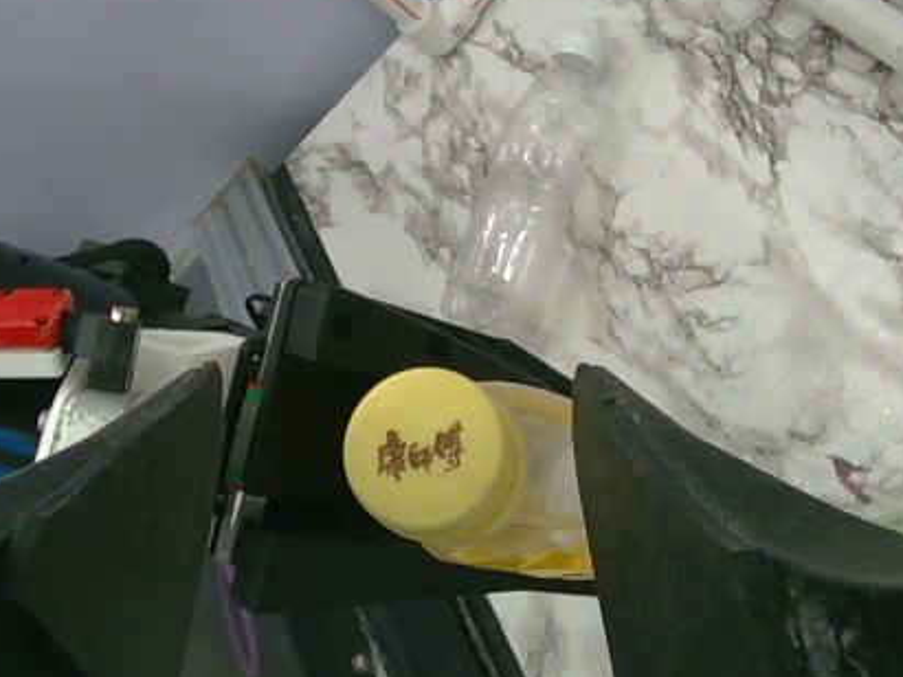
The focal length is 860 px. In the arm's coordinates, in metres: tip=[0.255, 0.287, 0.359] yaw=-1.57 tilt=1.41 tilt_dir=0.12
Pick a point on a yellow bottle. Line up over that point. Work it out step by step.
Yellow bottle: pixel (458, 462)
Where the gripper would land: (430, 401)
Gap right in the image ≈ 0.003 m
Gap up in the image ≈ -0.010 m
Image right, in the arm's axes = (cos(yaw), sin(yaw)) = (cos(-1.57), sin(-1.57)) = (0.001, -1.000)
Image up, in the arm's axes = (-sin(yaw), cos(yaw)) = (1.000, 0.001)
Move = gap right · image right + gap up · image up = 0.003 · (0.001, -1.000) + (-0.010) · (1.000, 0.001) = (-0.010, -0.003) m
Target = tip + move = (0.255, 0.287) + (-0.010, -0.003) = (0.245, 0.284) m
Distance to move = √((-0.010)² + (-0.003)²) = 0.010 m
Lined up to begin with (within 0.02 m)? 0.010 < 0.02, so yes
